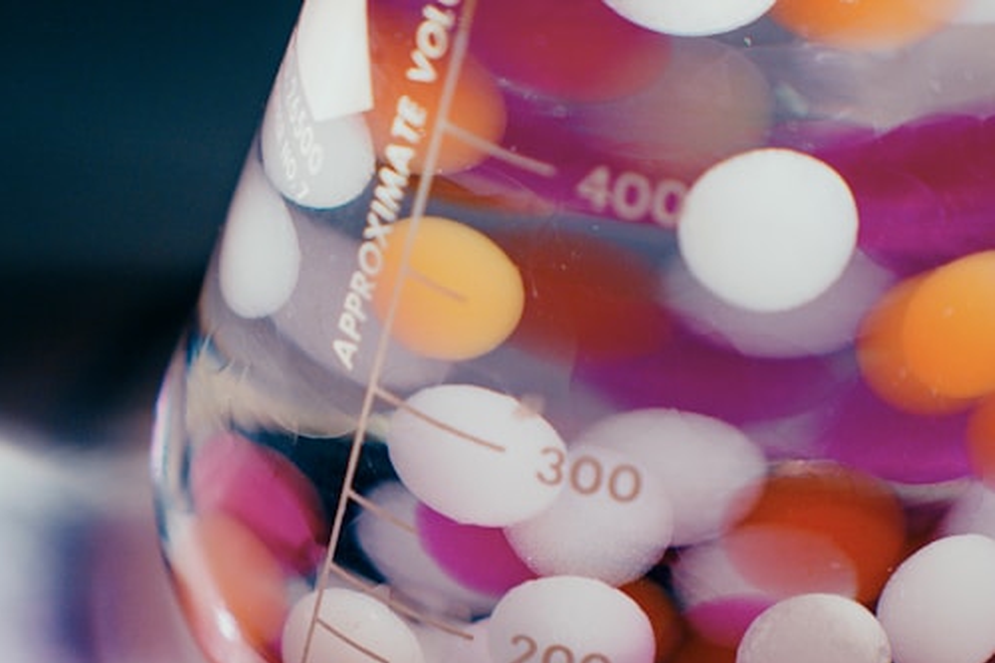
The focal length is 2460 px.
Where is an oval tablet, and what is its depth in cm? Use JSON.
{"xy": [474, 454], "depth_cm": 18.5}
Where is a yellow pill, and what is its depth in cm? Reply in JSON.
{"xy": [446, 289], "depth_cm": 18.5}
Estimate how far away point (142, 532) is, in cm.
23.5
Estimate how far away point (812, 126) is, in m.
0.175
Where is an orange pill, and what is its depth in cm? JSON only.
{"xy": [836, 518], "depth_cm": 18.4}
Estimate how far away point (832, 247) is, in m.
0.176
